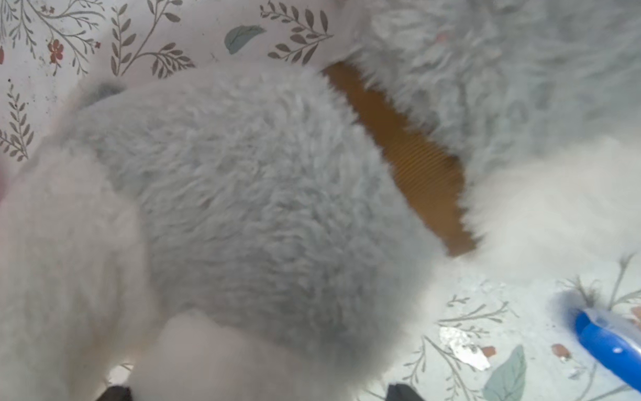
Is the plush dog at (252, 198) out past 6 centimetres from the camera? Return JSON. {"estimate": true}
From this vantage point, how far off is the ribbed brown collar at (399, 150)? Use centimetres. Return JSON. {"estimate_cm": 9.0}
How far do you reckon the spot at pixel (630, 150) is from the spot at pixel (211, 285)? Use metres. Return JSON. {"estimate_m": 0.097}
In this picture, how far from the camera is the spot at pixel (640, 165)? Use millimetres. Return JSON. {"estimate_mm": 83}
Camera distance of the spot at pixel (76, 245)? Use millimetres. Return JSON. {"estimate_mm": 90}
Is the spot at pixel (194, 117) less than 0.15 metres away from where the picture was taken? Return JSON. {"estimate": true}
